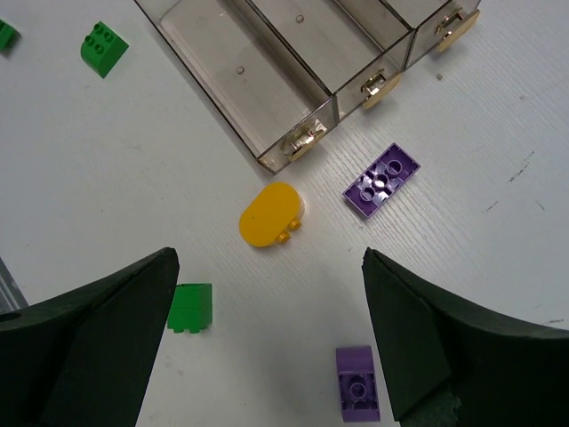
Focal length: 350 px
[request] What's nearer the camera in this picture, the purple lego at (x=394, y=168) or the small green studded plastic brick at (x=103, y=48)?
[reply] The purple lego.
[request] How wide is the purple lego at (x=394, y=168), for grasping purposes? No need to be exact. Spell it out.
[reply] Three centimetres.
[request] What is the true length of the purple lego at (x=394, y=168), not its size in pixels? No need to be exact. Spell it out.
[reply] Six centimetres.
